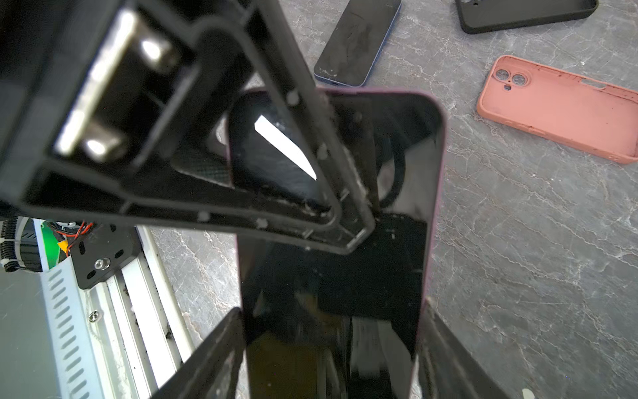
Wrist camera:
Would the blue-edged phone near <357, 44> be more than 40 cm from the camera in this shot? no
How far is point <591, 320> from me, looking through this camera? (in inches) 7.4 in
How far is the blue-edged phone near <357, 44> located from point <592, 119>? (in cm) 26.6 cm
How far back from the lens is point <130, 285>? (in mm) 248 mm
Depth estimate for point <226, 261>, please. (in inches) 9.6 in
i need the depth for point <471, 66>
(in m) 0.271 m
